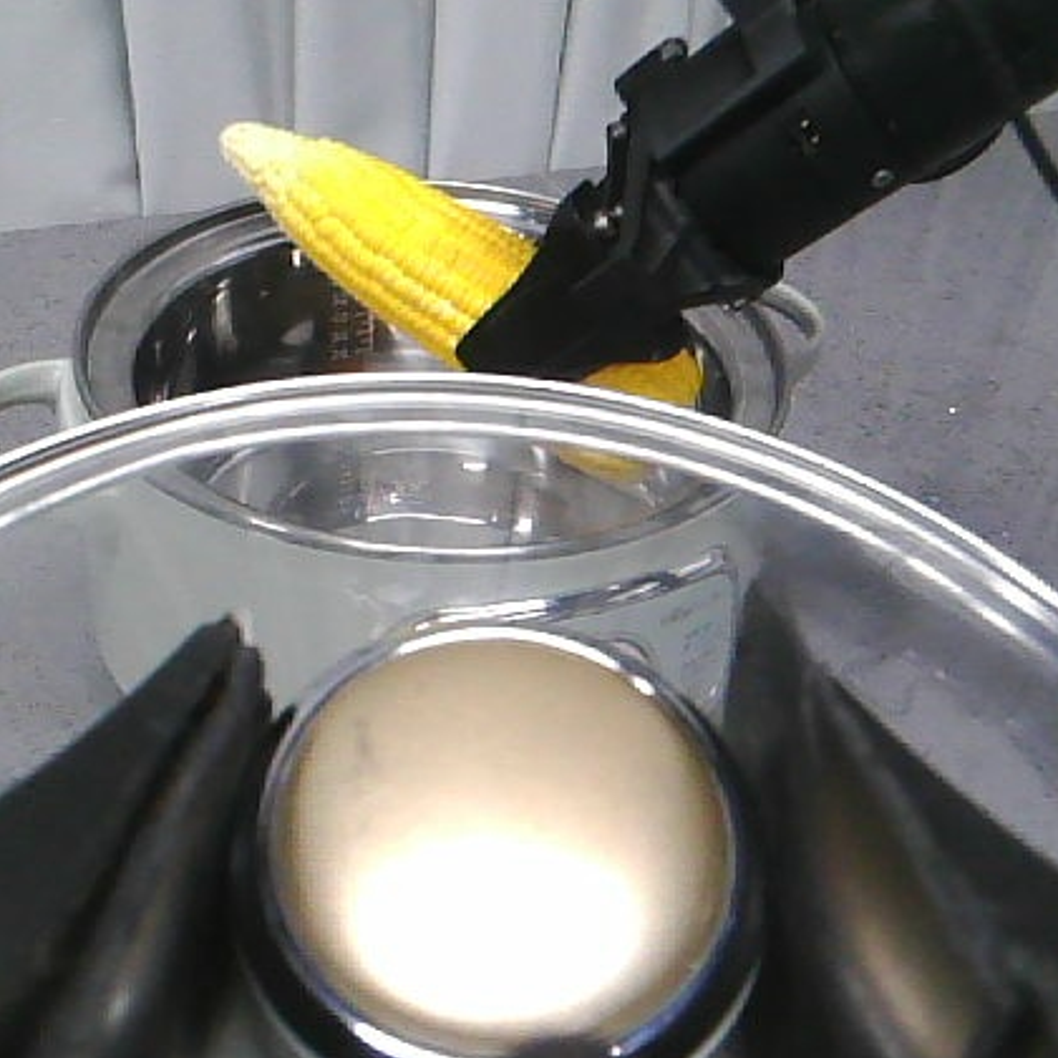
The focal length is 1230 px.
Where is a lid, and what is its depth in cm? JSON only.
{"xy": [472, 656], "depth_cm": 11.3}
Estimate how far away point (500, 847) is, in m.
0.10
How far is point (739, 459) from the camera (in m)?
0.20
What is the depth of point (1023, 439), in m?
0.65
